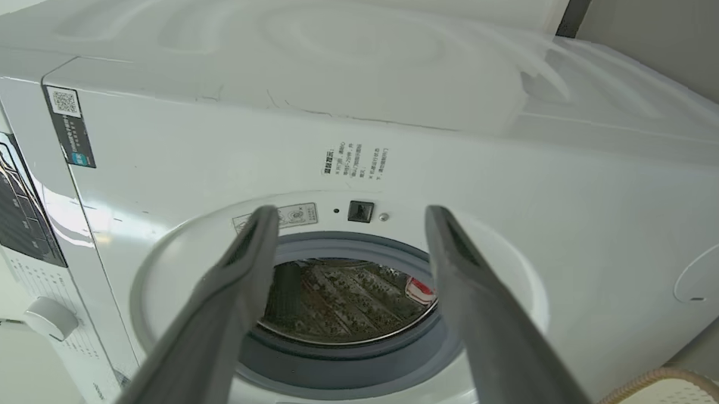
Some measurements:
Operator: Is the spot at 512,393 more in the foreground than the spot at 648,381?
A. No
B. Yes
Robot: B. Yes
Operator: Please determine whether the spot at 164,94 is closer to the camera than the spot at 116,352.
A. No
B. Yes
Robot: B. Yes
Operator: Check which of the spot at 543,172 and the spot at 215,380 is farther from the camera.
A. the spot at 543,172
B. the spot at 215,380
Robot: A. the spot at 543,172
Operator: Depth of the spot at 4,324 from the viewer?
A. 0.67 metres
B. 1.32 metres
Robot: B. 1.32 metres
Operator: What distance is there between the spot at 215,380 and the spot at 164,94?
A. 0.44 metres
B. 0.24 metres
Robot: B. 0.24 metres
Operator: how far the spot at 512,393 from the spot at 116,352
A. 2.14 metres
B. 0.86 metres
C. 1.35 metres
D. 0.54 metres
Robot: D. 0.54 metres
